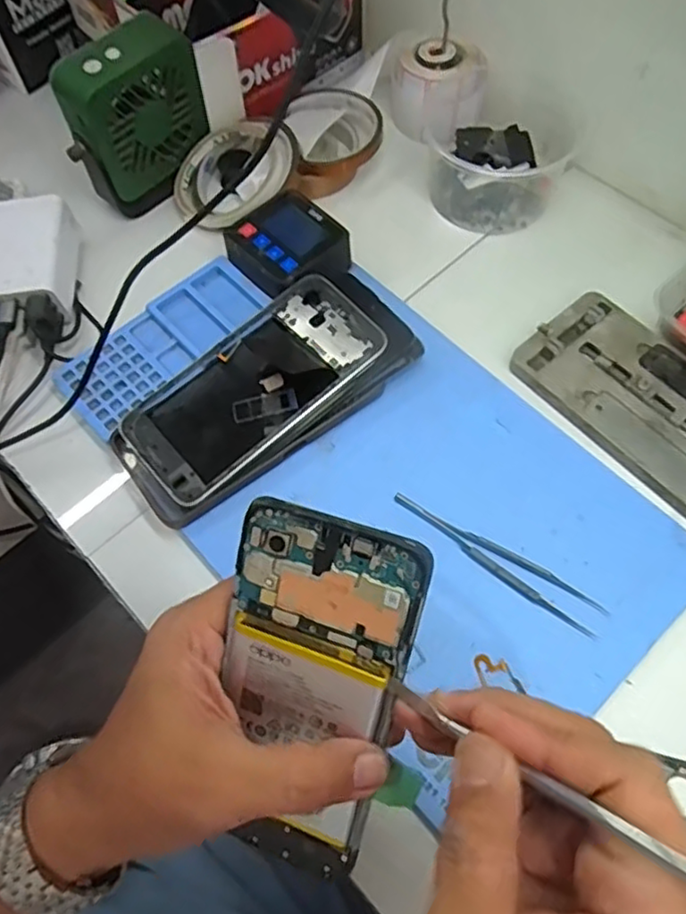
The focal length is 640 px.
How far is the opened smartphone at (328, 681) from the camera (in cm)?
25.4
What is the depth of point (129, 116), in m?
0.456
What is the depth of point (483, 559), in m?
0.369
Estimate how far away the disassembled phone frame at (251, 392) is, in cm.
40.6
